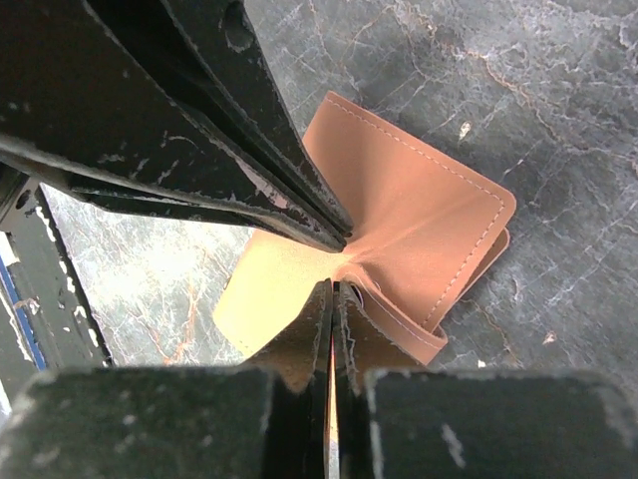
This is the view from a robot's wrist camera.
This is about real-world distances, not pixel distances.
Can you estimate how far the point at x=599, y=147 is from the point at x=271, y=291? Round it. 12 centimeters
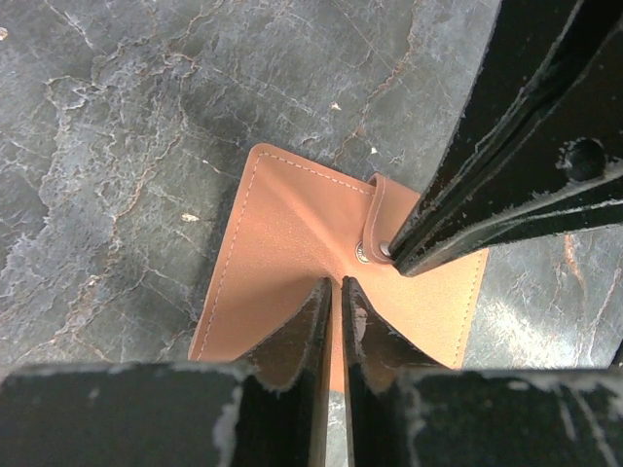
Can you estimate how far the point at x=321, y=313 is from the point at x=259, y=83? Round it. 10 centimeters
